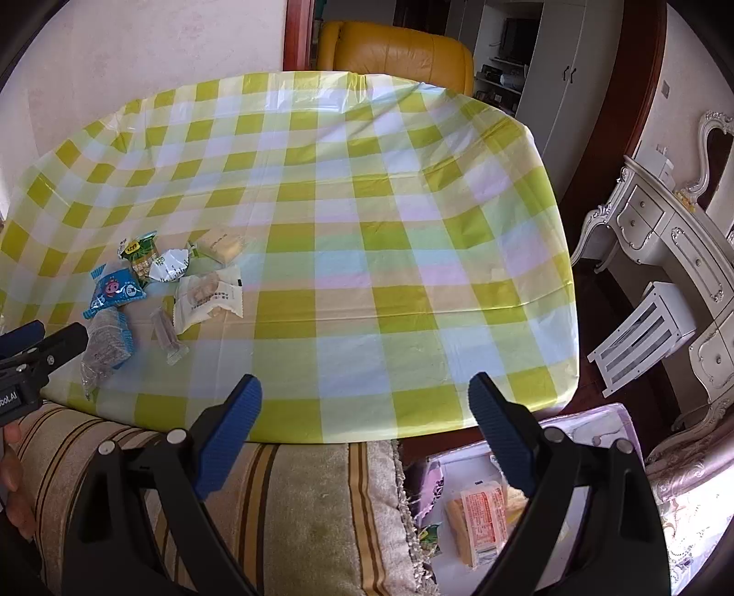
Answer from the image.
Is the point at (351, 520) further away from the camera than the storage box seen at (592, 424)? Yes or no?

no

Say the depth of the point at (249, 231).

32.2 cm

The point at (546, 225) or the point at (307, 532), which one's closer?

the point at (307, 532)

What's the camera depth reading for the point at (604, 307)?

121.1 cm

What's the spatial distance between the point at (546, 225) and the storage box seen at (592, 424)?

29.3 cm

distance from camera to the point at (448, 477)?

28.3 cm

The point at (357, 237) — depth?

33.1 cm

